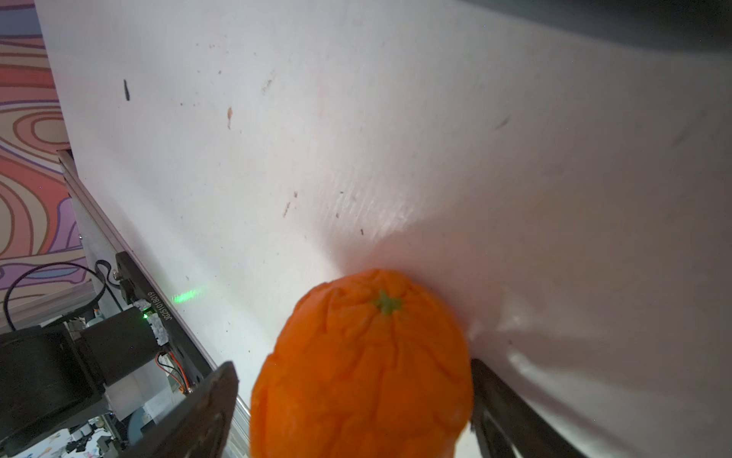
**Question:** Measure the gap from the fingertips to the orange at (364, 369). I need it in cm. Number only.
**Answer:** 3.6

